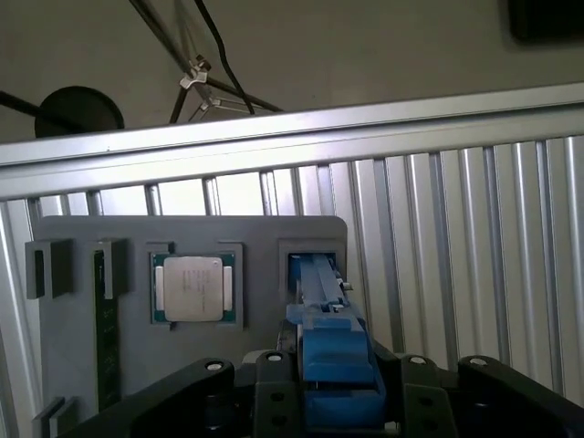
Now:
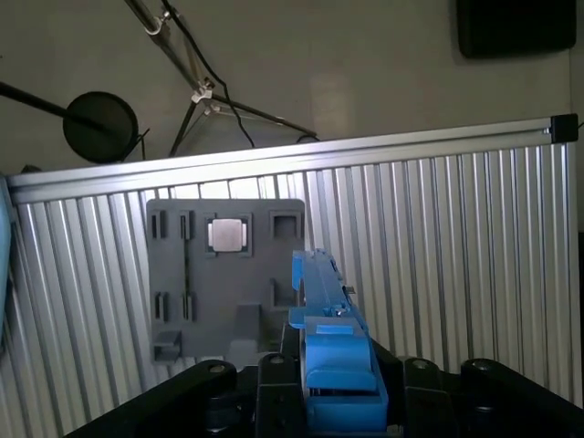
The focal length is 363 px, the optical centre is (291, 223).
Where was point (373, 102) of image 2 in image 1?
[407, 96]
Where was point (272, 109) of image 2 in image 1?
[284, 106]
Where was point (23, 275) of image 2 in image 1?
out of view
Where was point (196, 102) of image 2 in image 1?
[187, 88]
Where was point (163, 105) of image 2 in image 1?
[154, 101]
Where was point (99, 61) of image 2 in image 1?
[79, 51]
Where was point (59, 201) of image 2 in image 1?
out of view
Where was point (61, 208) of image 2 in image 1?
out of view
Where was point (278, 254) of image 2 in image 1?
hidden
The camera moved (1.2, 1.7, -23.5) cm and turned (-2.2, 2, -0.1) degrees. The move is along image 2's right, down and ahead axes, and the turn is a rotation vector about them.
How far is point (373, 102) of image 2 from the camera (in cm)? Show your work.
Match in image 1: (407, 96)
Lens distortion: small
Without the rotation = (407, 96) rotated by (2.2, -2, 0.1) degrees = (395, 82)
Disparity in x = 395 - 373 = 22 px
Pixels from centre = 395 - 291 = 104 px
Depth = (focal length * move right - pixels from centre * move ahead) / disparity = (363 * 1.2 - 104 * (-23.5)) / 22 = (435.6 - (-2444)) / 22 = 2879.6 / 22 = 130.9 cm
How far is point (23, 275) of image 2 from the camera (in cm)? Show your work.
Match in image 1: out of view, so can't triangulate
Estimated depth ≈ 46.5 cm
